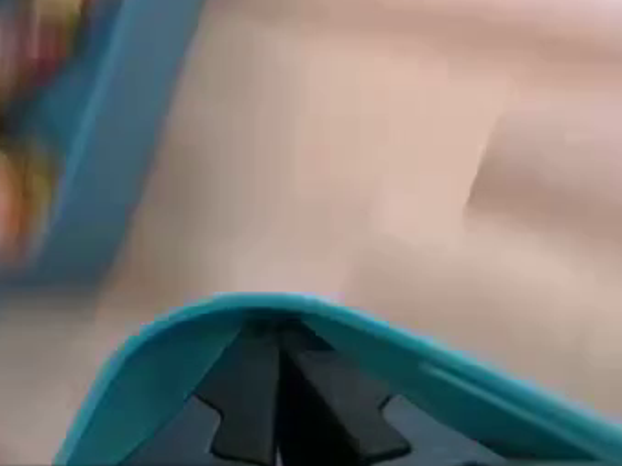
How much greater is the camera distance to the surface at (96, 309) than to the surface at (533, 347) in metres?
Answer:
0.031 m
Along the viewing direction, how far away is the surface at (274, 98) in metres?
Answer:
0.191 m
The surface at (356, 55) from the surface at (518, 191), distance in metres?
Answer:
0.062 m
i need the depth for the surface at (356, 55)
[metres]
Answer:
0.187 m
